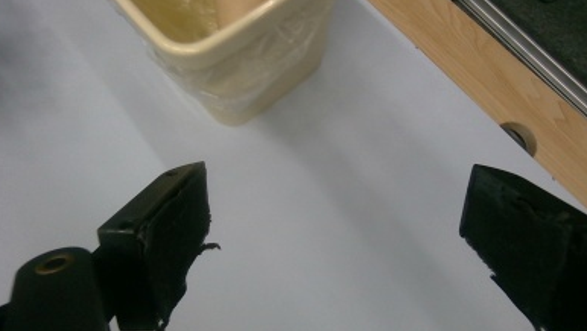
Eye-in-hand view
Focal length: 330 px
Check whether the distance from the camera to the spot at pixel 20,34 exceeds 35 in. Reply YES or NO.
NO
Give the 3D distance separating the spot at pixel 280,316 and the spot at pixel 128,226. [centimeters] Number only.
28.6
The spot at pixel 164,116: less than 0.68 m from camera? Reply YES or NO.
YES
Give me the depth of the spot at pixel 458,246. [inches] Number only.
12.8
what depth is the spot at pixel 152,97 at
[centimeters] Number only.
36.9
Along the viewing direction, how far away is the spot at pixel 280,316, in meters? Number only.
0.318
